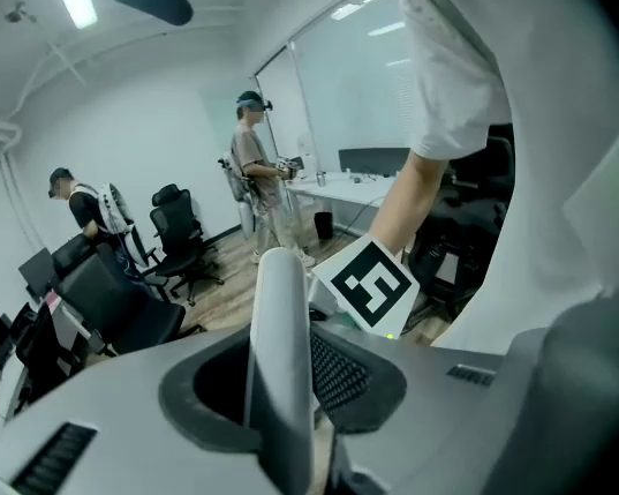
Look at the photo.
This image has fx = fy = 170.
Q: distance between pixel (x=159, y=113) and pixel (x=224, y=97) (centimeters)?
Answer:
Around 102.5cm.
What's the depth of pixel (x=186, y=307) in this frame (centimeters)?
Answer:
Around 152.2cm.
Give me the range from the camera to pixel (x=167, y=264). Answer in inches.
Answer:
Around 57.9in.
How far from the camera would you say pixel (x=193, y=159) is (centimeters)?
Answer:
Around 205.3cm.
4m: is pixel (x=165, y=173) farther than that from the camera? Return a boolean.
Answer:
False
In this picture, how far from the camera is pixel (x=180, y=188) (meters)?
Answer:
Around 2.072m.
